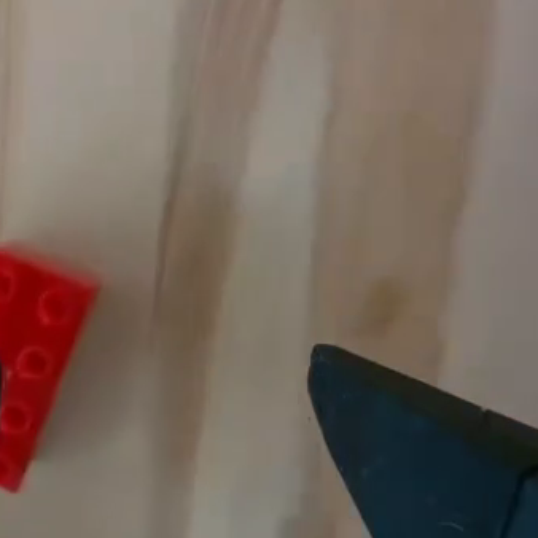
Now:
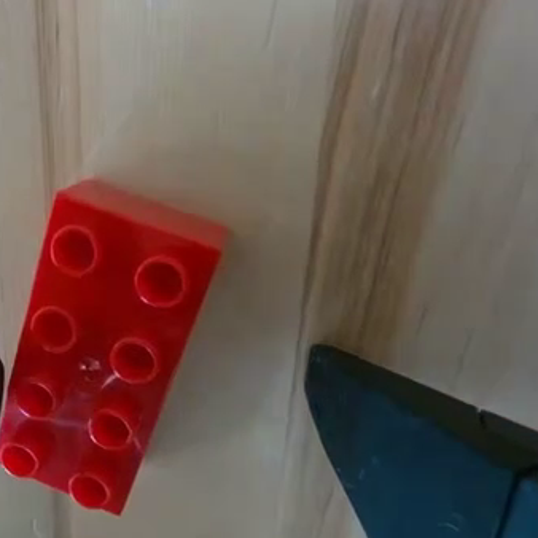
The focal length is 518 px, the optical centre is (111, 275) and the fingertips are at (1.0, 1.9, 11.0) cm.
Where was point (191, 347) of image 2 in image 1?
[74, 357]
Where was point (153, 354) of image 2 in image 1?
[48, 358]
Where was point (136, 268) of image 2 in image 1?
[39, 297]
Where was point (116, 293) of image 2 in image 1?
[25, 316]
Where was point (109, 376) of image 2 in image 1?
[15, 376]
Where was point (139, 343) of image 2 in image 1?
[39, 350]
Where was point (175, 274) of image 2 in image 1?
[65, 303]
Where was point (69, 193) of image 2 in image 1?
out of view
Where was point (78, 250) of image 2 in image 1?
out of view
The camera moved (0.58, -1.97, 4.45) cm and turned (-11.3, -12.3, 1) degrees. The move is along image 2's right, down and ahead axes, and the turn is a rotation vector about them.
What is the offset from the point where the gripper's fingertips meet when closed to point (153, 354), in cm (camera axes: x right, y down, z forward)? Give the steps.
Same point in image 1: (48, 358)
Lens distortion: small
With the camera's turn undone = (48, 358) rotated by (11.3, 12.3, -1) degrees = (161, 255)
Disparity in y = 255 - 354 = -99 px
Pixels from centre = 255 - 275 = -20 px
Depth = (focal length * move down - pixels from centre * move ahead) / disparity = (518 * (-1.97) - (-20) * 4.45) / (-99) = (-1020.46 - (-89)) / (-99) = -931.46 / (-99) = 9.4 cm
Right of the camera = (x - centre x) * depth / focal length = (153 - 111) * 9.4 / 518 = 0.8 cm
Down from the camera = (y - centre y) * depth / focal length = (354 - 275) * 9.4 / 518 = 1.4 cm
Offset = (right, down, depth) - fingertips = (0.8, 1.4, 9.4) - (1.0, 1.9, 11.0) = (-0.2, -0.5, -1.6) cm
Is that point where the fingertips would close? yes
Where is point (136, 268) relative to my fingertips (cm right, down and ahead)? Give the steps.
Same point in image 1: (39, 297)
Lens distortion: small
With the camera's turn undone = (39, 297) rotated by (11.3, 12.3, -1) degrees = (150, 194)
Disparity in y = 194 - 268 = -74 px
Pixels from centre = 194 - 275 = -81 px
Depth = (focal length * move down - pixels from centre * move ahead) / disparity = (518 * (-1.97) - (-81) * 4.45) / (-74) = (-1020.46 - (-360.45)) / (-74) = -660.01 / (-74) = 8.9 cm
Right of the camera = (x - centre x) * depth / focal length = (136 - 111) * 8.9 / 518 = 0.4 cm
Down from the camera = (y - centre y) * depth / focal length = (268 - 275) * 8.9 / 518 = -0.1 cm
Offset = (right, down, depth) - fingertips = (0.4, -0.1, 8.9) - (1.0, 1.9, 11.0) = (-0.6, -2.0, -2.1) cm
Is that point where the fingertips would close? no
